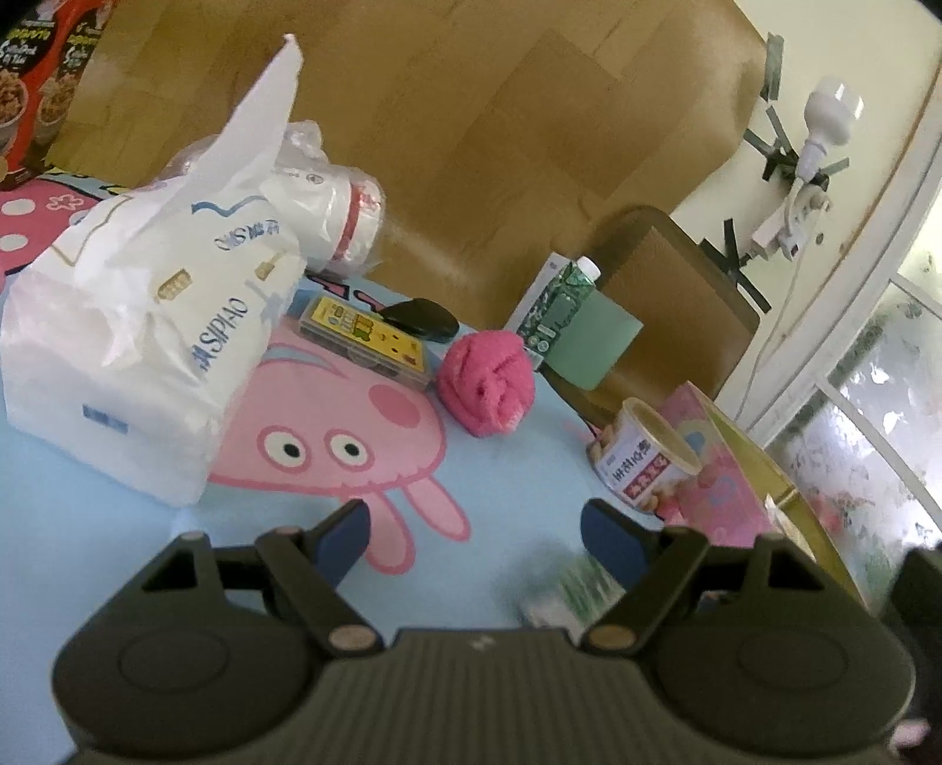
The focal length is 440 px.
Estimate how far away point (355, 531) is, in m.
0.12
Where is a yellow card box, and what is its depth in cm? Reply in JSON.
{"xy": [331, 322], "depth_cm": 25.0}
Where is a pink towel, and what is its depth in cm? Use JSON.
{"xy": [486, 375], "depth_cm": 24.6}
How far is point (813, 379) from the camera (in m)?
0.66
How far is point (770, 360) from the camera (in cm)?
70.3
